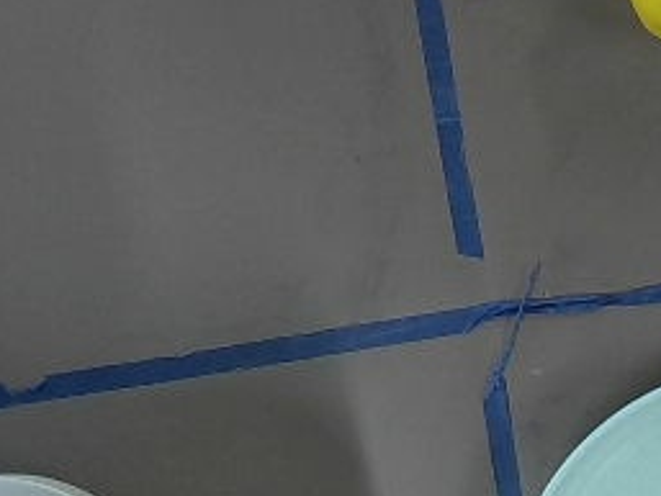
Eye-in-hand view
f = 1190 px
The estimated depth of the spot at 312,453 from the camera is 47.3 cm.
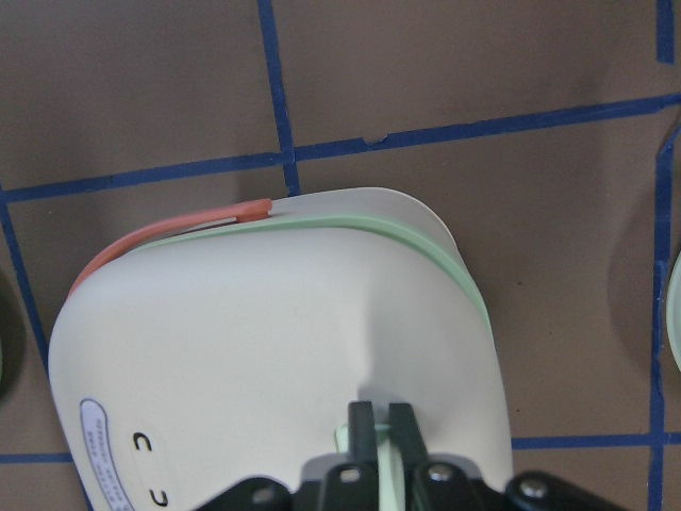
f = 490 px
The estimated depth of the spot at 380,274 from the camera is 17.8 cm.
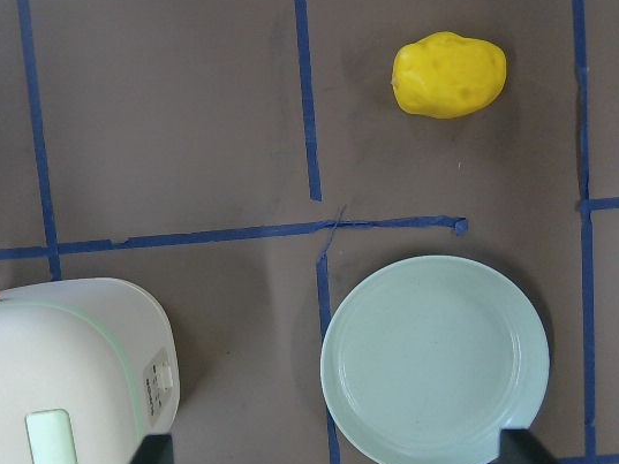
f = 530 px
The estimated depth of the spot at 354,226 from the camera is 48.1 cm.
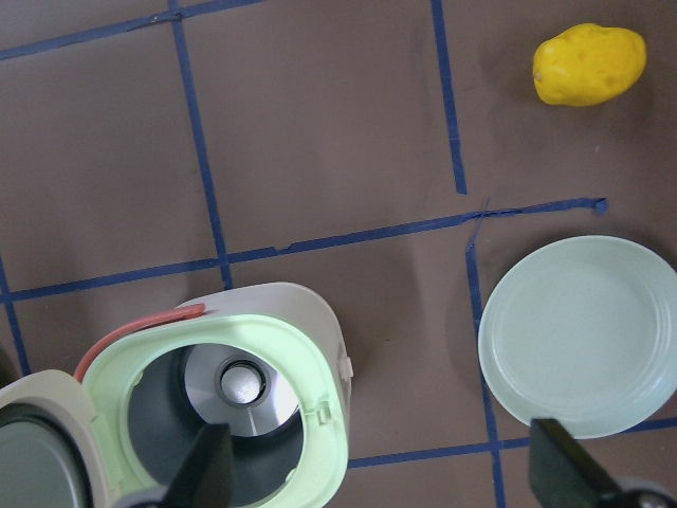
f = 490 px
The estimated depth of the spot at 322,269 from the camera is 49.1 cm.
